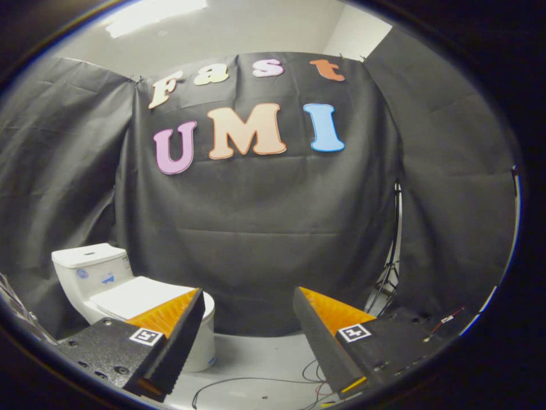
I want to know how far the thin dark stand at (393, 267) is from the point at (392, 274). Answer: 5 inches or so.
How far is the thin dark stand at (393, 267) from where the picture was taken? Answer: Looks like 35 inches.
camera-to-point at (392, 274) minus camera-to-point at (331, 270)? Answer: Something like 7 inches.
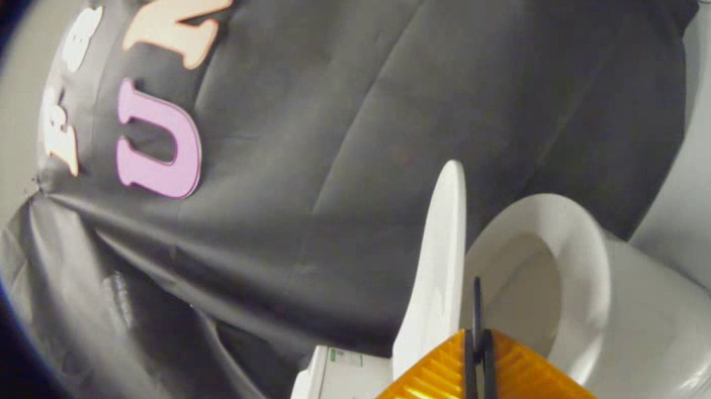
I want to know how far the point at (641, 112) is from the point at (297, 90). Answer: 25 inches or so.
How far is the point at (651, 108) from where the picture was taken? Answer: Looks like 15 inches.
